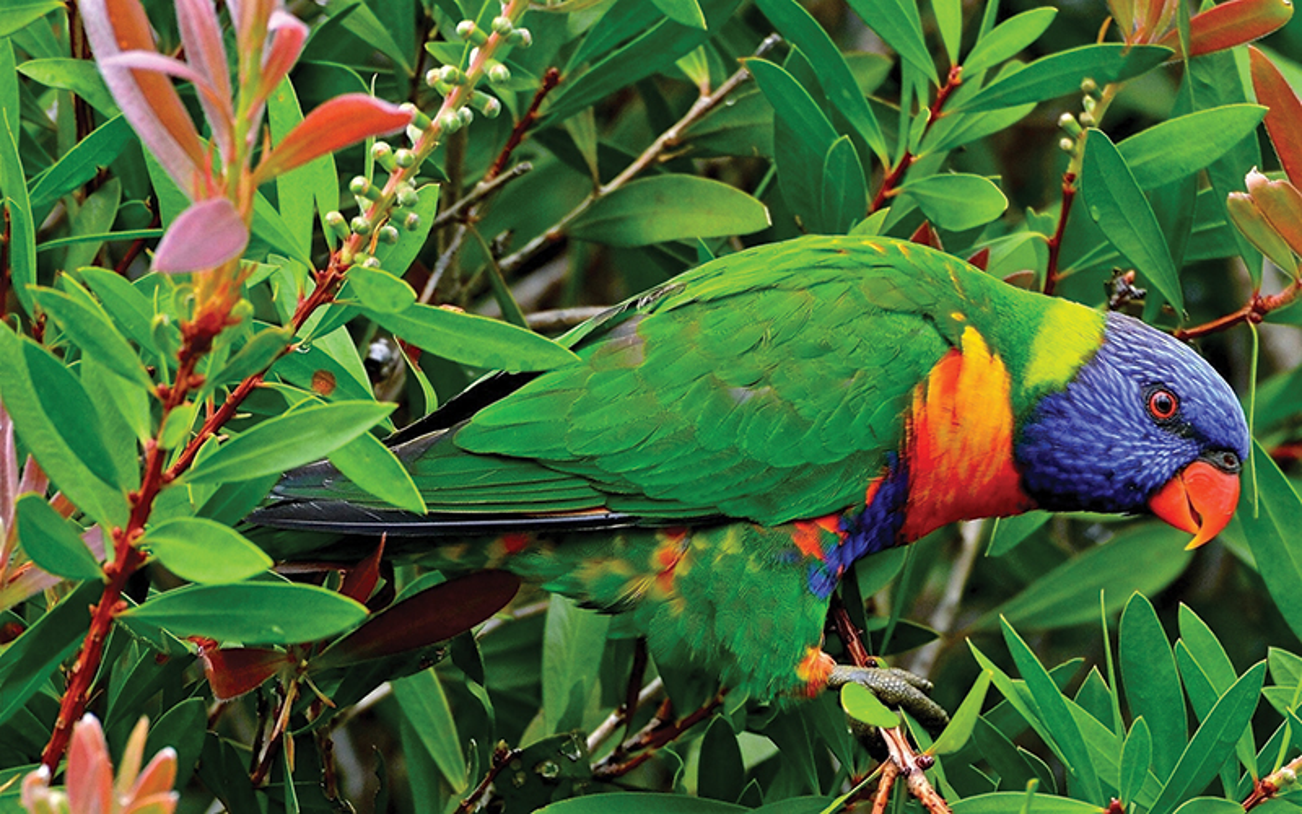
sensor-to-narrow pointed leaf at 251,612 distance (cm) = 36.9
sensor-to-red stem at 148,494 distance (cm) = 35.6
sensor-to-spot at pixel 599,578 distance (cm) = 54.1
sensor-to-spot at pixel 1101,194 distance (cm) = 51.1
sensor-to-spot at pixel 905,293 distance (cm) = 54.8
